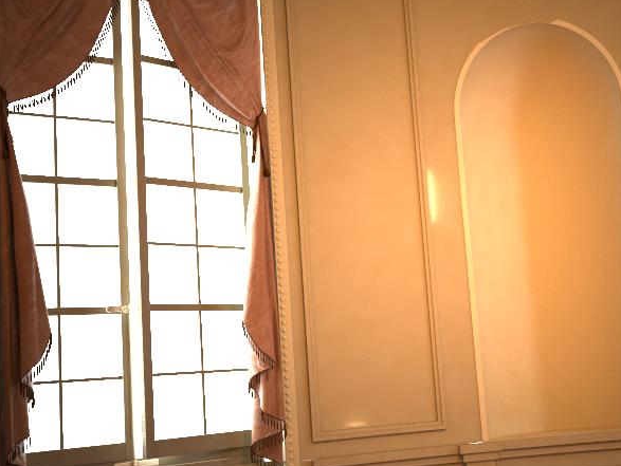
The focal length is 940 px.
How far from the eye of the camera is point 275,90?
4.94m

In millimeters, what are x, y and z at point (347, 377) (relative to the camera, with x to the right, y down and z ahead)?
(189, 735, 4768)

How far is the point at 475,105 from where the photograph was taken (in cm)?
536

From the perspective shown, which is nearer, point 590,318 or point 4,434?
point 4,434

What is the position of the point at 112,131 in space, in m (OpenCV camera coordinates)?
(-0.96, -0.50, 4.78)

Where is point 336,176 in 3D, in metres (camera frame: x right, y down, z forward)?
(0.14, -0.29, 4.94)

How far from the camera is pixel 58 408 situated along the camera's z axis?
4.43m

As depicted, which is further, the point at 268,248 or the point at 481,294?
the point at 481,294

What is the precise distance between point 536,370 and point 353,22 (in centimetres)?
220

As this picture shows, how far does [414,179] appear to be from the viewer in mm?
5000

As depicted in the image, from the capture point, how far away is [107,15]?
4679 millimetres

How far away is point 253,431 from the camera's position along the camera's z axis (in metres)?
4.66

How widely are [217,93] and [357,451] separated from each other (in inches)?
76.2

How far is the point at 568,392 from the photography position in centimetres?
521

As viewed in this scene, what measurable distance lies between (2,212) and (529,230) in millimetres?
2839

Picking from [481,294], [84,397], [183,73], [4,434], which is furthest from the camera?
[481,294]

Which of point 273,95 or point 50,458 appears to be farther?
point 273,95

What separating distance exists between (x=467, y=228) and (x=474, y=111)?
2.62 feet

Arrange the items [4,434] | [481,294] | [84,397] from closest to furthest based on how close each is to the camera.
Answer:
[4,434], [84,397], [481,294]

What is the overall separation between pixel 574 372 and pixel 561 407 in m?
0.21

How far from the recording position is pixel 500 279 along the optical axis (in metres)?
5.27

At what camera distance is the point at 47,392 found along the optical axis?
4.42 m

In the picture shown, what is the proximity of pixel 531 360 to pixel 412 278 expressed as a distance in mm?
943
